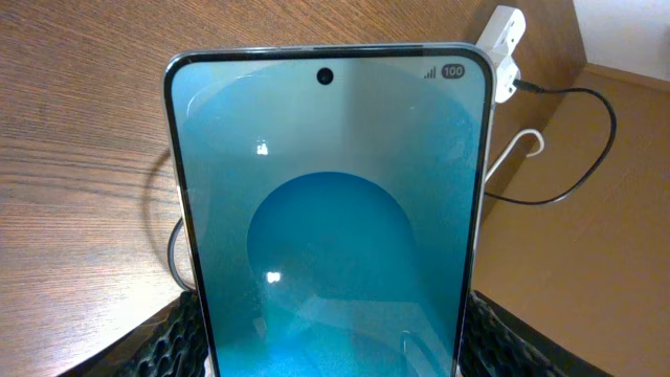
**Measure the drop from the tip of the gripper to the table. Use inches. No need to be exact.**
8

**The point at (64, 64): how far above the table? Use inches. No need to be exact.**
0

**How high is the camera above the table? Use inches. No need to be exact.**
9

